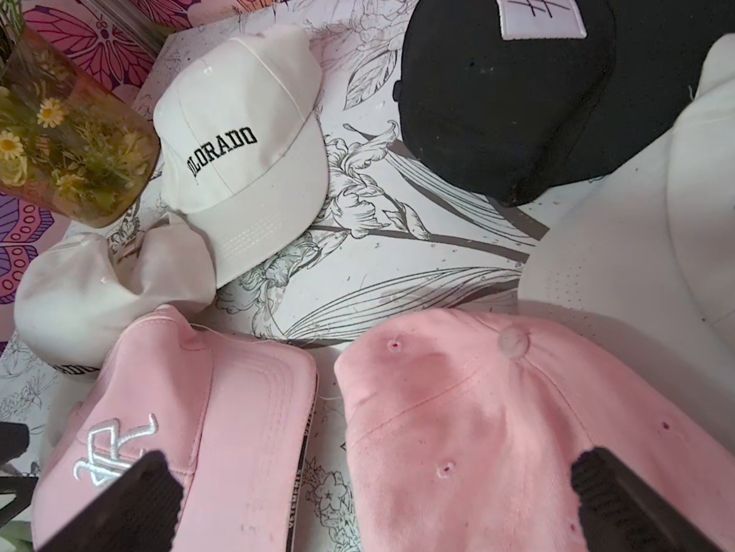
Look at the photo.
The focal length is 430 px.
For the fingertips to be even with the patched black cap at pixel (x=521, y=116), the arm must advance 17.8 cm.
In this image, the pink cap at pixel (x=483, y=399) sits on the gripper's right.
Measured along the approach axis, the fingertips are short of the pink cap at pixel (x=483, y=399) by 9.2 cm.
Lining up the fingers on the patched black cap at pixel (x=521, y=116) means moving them 8.0 cm right and 3.5 cm up.
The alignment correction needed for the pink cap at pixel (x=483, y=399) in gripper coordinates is 5.3 cm right and 7.5 cm down.
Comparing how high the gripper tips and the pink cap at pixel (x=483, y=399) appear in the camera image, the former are lower.
